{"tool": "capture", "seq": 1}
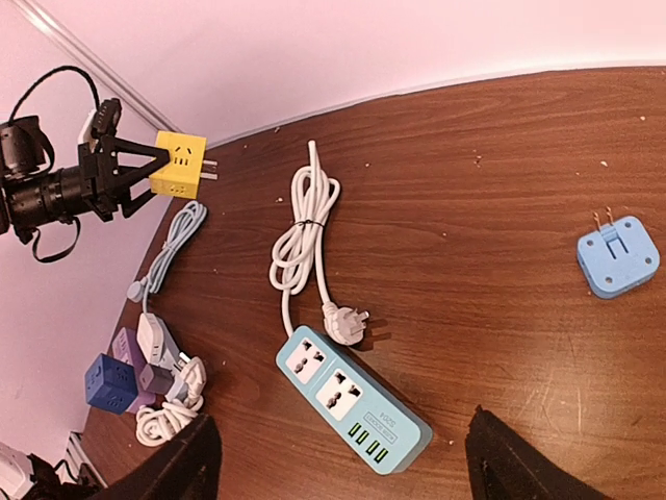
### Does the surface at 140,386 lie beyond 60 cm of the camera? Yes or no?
no

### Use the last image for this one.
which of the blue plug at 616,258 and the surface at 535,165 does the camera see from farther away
the surface at 535,165

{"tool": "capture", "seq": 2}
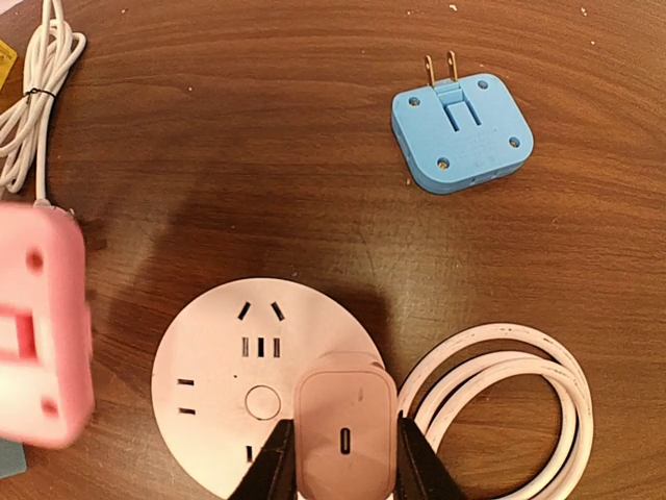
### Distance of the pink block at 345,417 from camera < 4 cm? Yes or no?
no

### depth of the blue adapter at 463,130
around 15.6 cm

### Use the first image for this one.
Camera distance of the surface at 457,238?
around 32.6 cm

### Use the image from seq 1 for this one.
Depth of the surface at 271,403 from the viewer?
around 34.2 cm

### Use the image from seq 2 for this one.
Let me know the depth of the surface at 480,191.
around 16.6 cm

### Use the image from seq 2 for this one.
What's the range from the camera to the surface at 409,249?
around 16.5 cm

